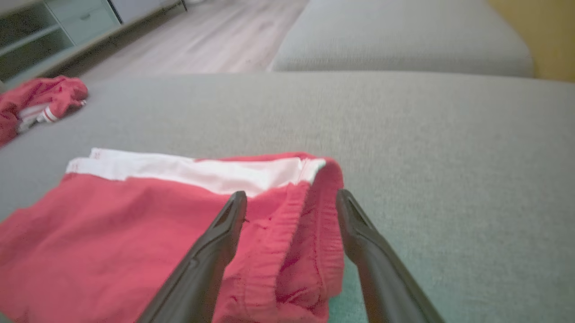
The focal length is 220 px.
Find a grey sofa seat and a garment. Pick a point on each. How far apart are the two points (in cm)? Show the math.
Grey sofa seat: pixel (360, 35), depth ~ 47.3 cm
Garment: pixel (96, 243), depth ~ 18.0 cm
Difference in the image plane ~ 48.7 cm
Depth difference = 47.3 - 18.0 = 29.3 cm
Distance = sqrt(difference in the image plane**2 + depth difference**2) = sqrt(48.7**2 + 29.3**2) = 56.8 cm
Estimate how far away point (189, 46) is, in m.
1.666
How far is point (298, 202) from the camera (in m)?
0.126
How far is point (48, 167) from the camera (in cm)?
27.6
